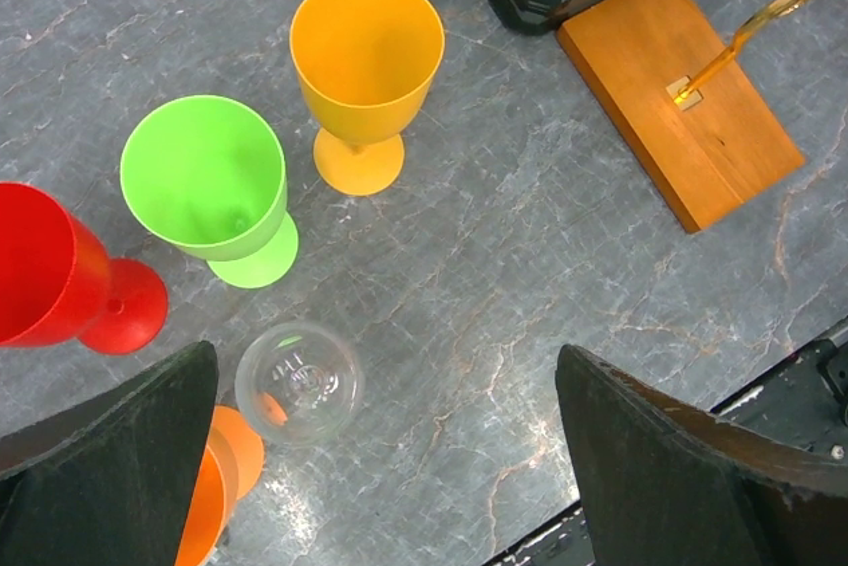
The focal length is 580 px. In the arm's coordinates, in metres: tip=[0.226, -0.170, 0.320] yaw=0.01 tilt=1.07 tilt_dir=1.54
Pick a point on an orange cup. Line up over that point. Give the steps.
Orange cup: pixel (219, 500)
Going straight down, the gripper lands at: (365, 385)
Error right in the image ≈ -0.074 m
Error up in the image ≈ -0.058 m
Image right, in the arm's axes = (cos(yaw), sin(yaw)) = (cos(0.01), sin(0.01)) = (1.000, 0.010)
Image up, in the arm's axes = (-sin(yaw), cos(yaw)) = (-0.010, 1.000)
Move = error right × image right + error up × image up = -0.074 × (1.000, 0.010) + (-0.058) × (-0.010, 1.000) = (-0.073, -0.059) m
Target = tip + move = (0.226, -0.170) + (-0.073, -0.059) = (0.153, -0.229) m
Length of the move = √((-0.073)² + (-0.059)²) = 0.094 m
Lined up to begin with (within 0.02 m)? 0.094 ≥ 0.02, so no
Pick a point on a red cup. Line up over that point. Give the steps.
Red cup: pixel (10, 279)
Going straight down, the gripper lands at: (365, 385)
Error right in the image ≈ -0.217 m
Error up in the image ≈ 0.062 m
Image right, in the arm's axes = (cos(yaw), sin(yaw)) = (cos(0.01), sin(0.01)) = (1.000, 0.010)
Image up, in the arm's axes = (-sin(yaw), cos(yaw)) = (-0.010, 1.000)
Move = error right × image right + error up × image up = -0.217 × (1.000, 0.010) + 0.062 × (-0.010, 1.000) = (-0.218, 0.060) m
Target = tip + move = (0.226, -0.170) + (-0.218, 0.060) = (0.008, -0.110) m
Length of the move = √((-0.218)² + 0.060²) = 0.226 m
Lined up to begin with (within 0.02 m)? 0.226 ≥ 0.02, so no
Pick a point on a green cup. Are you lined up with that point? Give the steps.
Green cup: pixel (204, 181)
Going straight down, the gripper lands at: (365, 385)
Error right in the image ≈ -0.108 m
Error up in the image ≈ 0.129 m
Image right, in the arm's axes = (cos(yaw), sin(yaw)) = (cos(0.01), sin(0.01)) = (1.000, 0.010)
Image up, in the arm's axes = (-sin(yaw), cos(yaw)) = (-0.010, 1.000)
Move = error right × image right + error up × image up = -0.108 × (1.000, 0.010) + 0.129 × (-0.010, 1.000) = (-0.109, 0.128) m
Target = tip + move = (0.226, -0.170) + (-0.109, 0.128) = (0.117, -0.042) m
Length of the move = √((-0.109)² + 0.128²) = 0.168 m
Lined up (within 0.02 m)? 0.168 ≥ 0.02, so no
